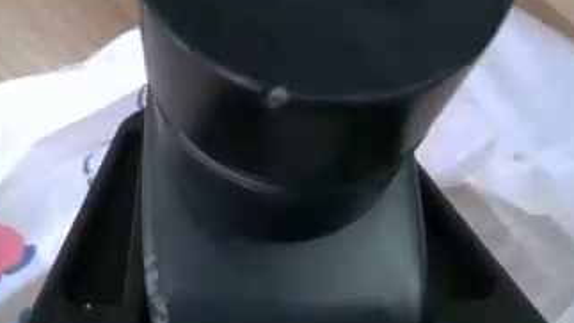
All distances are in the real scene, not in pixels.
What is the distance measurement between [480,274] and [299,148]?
0.163 feet

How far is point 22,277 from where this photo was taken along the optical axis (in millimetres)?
186

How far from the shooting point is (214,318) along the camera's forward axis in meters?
0.08

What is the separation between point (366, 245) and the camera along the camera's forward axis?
0.265 feet

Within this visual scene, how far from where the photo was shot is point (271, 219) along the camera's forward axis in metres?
0.07

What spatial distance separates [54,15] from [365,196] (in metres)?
0.21

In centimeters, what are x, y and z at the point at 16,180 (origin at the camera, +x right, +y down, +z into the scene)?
(-9.0, 0.6, 18.1)

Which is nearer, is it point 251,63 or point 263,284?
point 251,63

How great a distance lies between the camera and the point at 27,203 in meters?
0.18

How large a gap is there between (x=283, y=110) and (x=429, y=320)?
4.8cm

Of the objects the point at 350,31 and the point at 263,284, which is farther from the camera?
the point at 263,284

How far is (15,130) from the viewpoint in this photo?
0.586ft

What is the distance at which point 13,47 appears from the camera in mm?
231

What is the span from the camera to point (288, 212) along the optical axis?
7.0 centimetres

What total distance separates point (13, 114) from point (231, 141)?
0.14 metres

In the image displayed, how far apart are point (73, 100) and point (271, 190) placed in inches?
5.32

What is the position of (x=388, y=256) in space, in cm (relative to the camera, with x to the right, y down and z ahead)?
(1.3, 1.3, 8.1)

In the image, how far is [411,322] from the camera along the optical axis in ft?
0.27

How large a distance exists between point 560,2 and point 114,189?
0.993 feet

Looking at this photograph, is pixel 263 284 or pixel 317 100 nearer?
pixel 317 100

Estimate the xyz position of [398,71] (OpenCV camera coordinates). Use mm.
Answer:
(9, -8, 52)
